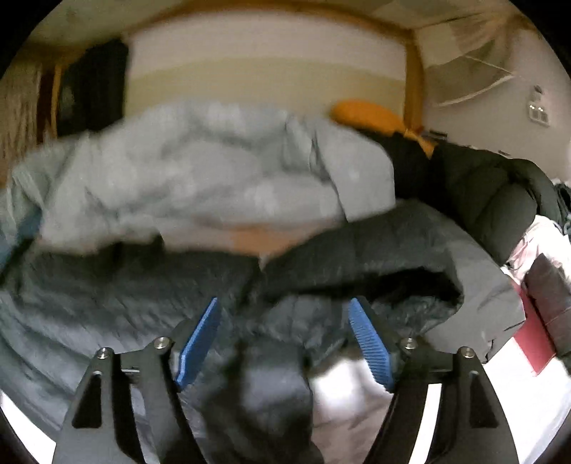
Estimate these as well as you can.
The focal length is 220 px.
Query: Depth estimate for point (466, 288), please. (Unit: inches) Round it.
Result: 7 in
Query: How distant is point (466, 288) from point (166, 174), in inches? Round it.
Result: 22 in
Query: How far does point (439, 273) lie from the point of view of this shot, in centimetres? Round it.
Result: 16 cm
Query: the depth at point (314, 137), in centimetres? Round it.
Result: 61 cm
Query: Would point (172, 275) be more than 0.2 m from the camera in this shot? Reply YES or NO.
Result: YES
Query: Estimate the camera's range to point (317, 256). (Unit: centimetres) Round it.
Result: 25 cm
